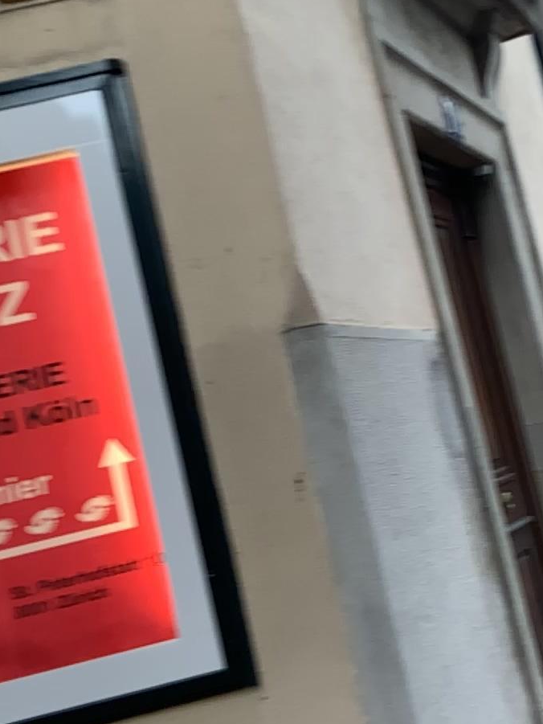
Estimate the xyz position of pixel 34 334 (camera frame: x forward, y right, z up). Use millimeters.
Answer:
(3036, -549, 66)

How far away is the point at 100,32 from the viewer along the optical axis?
301cm

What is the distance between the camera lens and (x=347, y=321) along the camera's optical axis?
327 centimetres

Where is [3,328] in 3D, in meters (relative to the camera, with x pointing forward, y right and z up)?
(3.04, -0.62, 0.08)

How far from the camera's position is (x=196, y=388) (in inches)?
115

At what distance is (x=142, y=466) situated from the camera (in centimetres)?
291

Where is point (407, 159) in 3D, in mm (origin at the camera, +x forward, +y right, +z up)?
(4254, 455, 678)

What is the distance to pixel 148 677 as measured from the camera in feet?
9.31

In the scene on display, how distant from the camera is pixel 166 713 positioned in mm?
2864

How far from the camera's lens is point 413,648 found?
3.09m

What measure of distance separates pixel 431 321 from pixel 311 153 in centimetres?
76

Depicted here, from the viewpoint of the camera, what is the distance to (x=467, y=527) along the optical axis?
3.69 metres

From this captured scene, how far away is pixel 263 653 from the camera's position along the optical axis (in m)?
2.86
